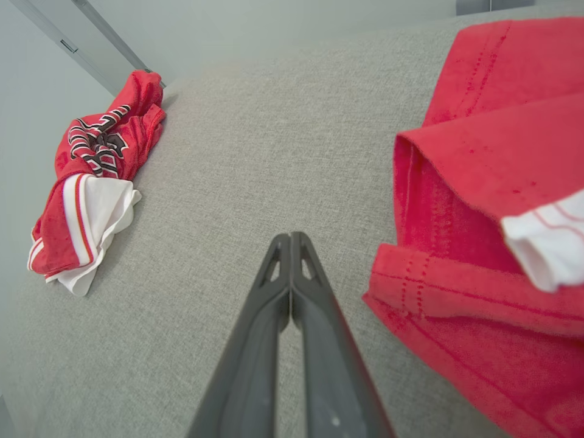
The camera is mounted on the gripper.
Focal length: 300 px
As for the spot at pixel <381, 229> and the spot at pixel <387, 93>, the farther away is the spot at pixel <387, 93>.
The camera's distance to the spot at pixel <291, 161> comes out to twenty-three centimetres.
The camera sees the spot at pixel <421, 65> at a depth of twenty-three centimetres.
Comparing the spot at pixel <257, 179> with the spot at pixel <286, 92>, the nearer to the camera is the spot at pixel <257, 179>.
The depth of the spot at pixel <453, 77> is thirteen centimetres.
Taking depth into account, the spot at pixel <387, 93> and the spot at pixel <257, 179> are twelve centimetres apart.
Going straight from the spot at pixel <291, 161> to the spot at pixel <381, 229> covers nine centimetres.
